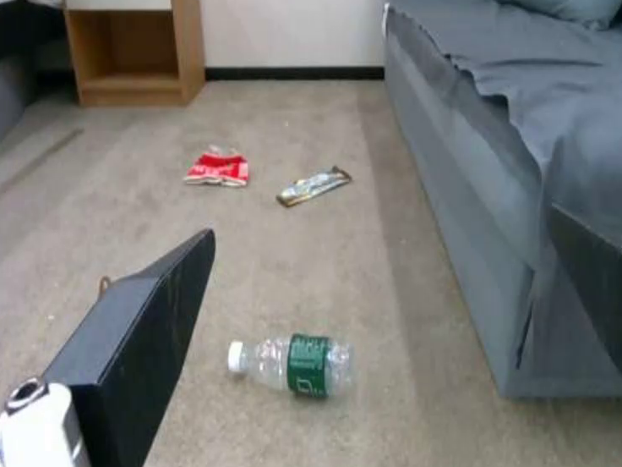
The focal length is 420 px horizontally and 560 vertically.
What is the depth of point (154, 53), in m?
1.827
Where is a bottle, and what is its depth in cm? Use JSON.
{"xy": [305, 365], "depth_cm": 56.0}
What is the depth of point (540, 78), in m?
0.610
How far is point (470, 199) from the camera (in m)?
0.655
